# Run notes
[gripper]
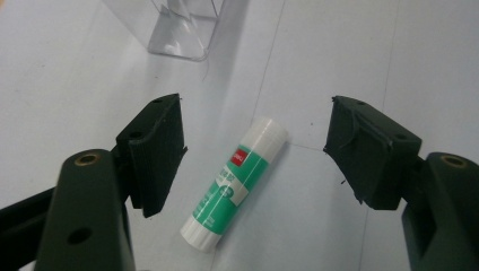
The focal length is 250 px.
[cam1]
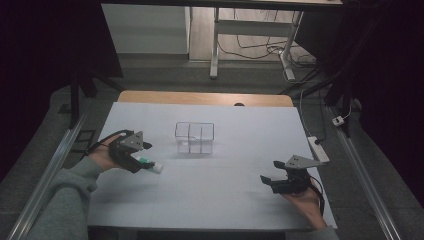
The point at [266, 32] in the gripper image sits 21.1 centimeters from the camera.
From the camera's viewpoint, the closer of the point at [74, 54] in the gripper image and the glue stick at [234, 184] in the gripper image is the glue stick at [234, 184] in the gripper image.
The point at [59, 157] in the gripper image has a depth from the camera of 20.9 centimeters.
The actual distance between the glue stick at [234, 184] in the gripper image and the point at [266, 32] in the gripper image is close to 13.5 centimeters.
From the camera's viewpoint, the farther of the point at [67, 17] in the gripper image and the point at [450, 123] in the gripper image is the point at [67, 17] in the gripper image.
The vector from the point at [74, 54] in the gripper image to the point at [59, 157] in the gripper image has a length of 10.3 centimeters.
